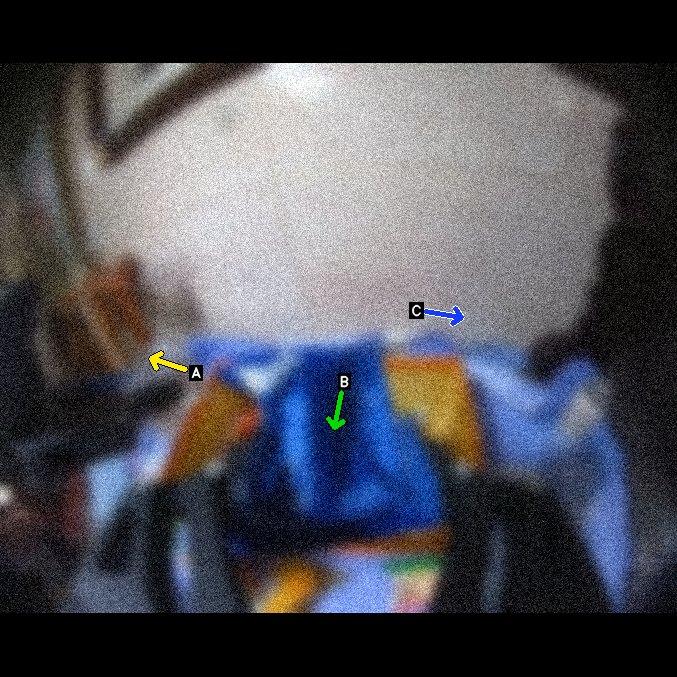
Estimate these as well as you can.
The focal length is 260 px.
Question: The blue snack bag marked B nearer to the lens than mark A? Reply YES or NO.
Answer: YES

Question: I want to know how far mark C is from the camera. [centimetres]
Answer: about 39.5 centimetres

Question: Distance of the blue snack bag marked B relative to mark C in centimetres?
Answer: about 36.8 centimetres

